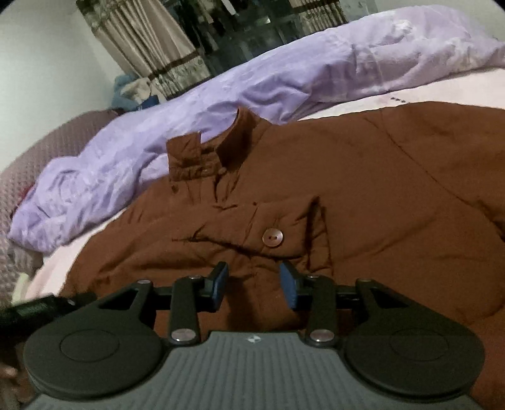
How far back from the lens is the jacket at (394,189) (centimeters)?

Roughly 15.2 cm from the viewpoint.

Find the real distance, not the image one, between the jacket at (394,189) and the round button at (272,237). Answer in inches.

Best guess: 3.9 in.

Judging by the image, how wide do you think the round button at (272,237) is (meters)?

Something like 0.016 m.

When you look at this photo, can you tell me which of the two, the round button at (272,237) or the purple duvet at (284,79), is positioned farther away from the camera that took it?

The purple duvet, it's more distant.

